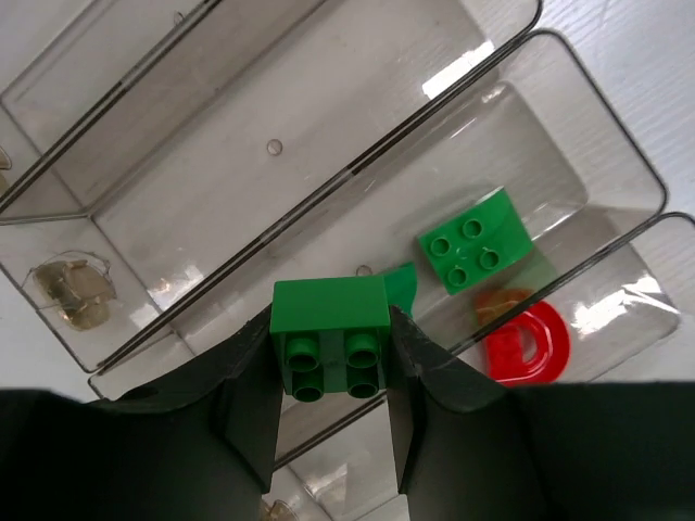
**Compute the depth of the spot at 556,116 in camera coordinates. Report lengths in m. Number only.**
0.199

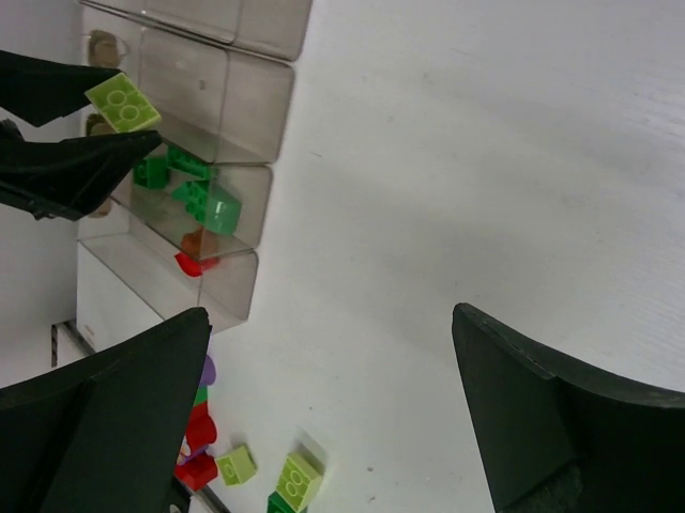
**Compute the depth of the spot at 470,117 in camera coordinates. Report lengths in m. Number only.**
0.243

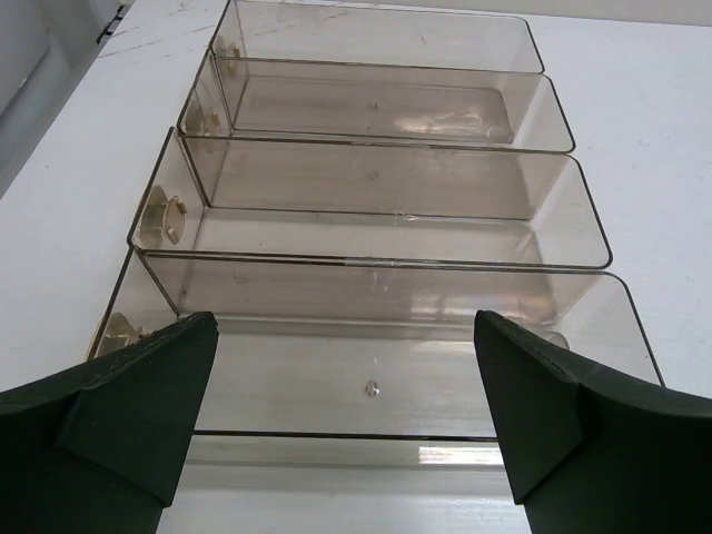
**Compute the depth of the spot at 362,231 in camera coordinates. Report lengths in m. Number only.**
0.282

